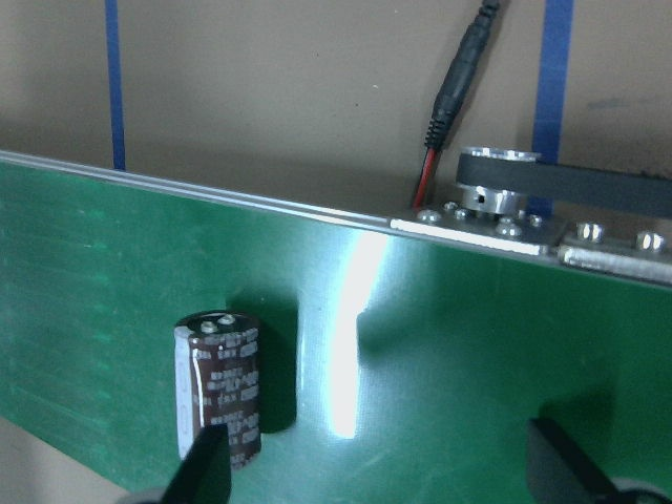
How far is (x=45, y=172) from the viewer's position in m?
0.232

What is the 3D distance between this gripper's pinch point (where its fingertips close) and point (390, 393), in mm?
13

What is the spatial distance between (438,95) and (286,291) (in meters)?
0.103

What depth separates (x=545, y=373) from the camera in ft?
0.455

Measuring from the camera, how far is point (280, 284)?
177 mm

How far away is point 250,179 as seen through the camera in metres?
0.261

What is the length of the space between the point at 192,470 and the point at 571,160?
0.171 metres

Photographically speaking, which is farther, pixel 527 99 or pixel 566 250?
pixel 527 99

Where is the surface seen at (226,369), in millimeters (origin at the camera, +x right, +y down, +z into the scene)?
(-40, 42, 169)

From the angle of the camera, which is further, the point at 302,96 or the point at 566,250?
the point at 302,96

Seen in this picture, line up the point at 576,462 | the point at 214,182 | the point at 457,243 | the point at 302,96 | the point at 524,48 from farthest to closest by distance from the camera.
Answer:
the point at 214,182 → the point at 302,96 → the point at 524,48 → the point at 457,243 → the point at 576,462

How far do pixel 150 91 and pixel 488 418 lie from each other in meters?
0.252

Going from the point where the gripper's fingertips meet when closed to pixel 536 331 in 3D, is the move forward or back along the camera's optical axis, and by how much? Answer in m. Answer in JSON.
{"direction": "back", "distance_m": 0.022}

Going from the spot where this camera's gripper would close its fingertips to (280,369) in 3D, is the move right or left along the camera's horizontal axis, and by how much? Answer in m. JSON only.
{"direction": "left", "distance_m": 0.034}

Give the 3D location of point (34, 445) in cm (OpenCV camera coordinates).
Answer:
(-26.0, 16.6, 40.6)

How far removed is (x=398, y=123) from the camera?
21.9 centimetres

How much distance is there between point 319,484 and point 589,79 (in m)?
0.184

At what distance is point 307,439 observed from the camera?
0.182 m

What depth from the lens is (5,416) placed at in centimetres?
28.0

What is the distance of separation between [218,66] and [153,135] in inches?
2.44

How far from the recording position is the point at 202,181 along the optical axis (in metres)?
0.276

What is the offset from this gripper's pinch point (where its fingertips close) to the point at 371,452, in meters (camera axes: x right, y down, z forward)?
(-0.001, 0.011, 0.010)

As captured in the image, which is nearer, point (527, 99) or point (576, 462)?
point (576, 462)

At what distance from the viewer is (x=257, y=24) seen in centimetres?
24.4

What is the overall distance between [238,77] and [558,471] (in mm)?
225

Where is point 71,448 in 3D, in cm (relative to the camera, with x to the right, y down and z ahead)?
(-14.2, 10.5, 25.4)

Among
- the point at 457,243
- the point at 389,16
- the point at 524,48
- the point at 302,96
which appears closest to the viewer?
the point at 457,243
